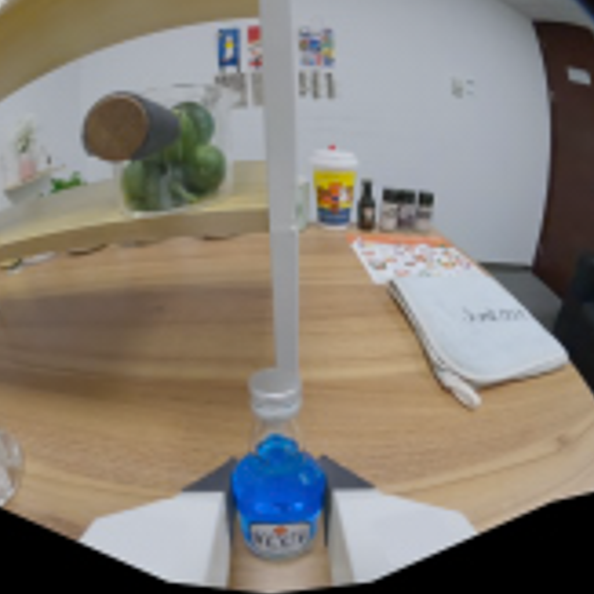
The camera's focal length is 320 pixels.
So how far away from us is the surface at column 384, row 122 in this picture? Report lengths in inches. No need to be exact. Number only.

67

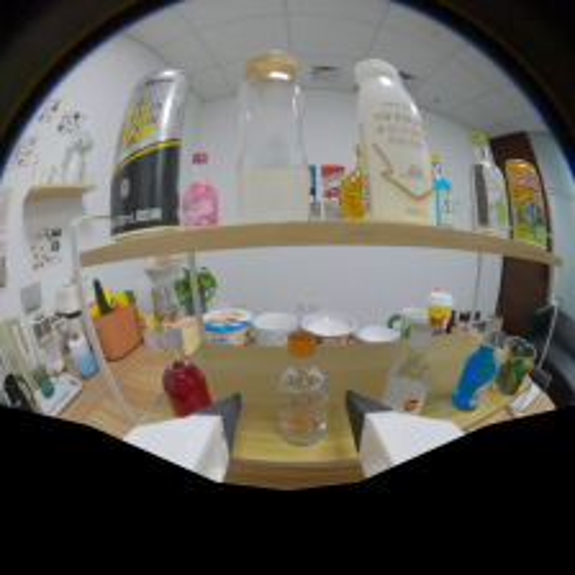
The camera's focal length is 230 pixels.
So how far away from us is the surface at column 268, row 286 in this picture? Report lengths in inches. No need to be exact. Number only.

80

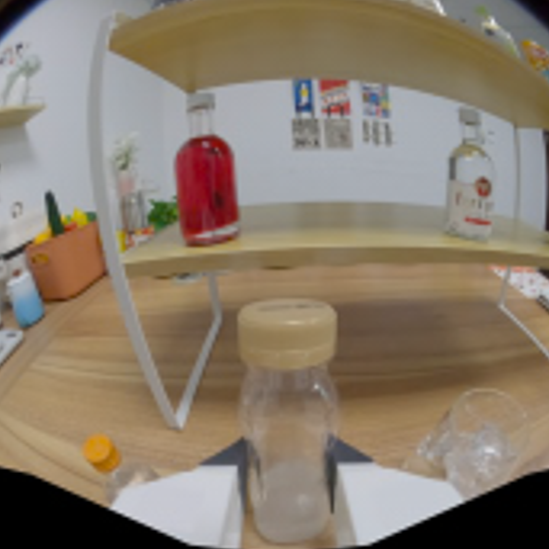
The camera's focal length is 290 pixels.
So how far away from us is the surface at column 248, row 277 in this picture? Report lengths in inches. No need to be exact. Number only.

21

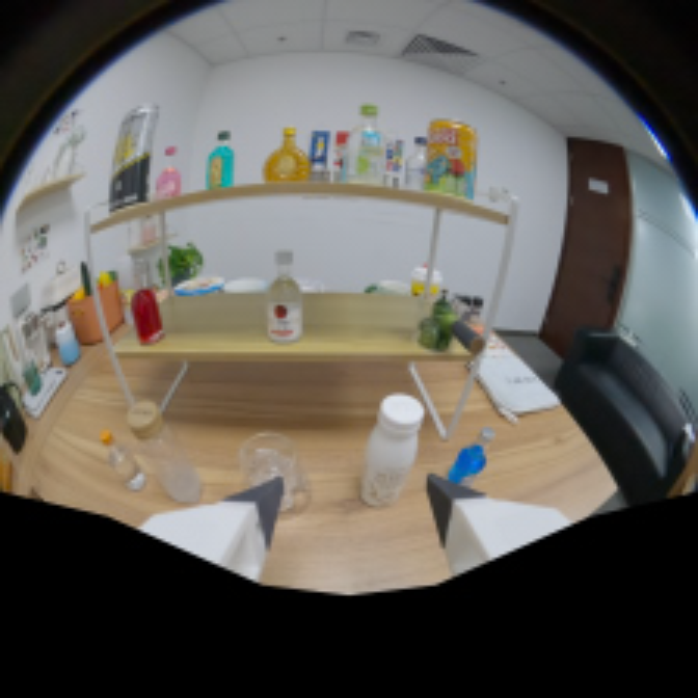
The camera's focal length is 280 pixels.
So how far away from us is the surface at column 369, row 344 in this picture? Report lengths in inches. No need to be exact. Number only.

12

